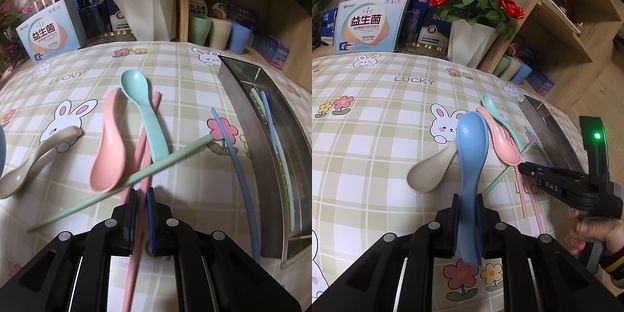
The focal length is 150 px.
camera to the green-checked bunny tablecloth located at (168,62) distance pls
Approximately 238 mm.
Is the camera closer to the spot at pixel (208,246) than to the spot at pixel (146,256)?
yep
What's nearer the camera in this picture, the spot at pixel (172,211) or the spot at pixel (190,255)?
The nearer one is the spot at pixel (190,255).
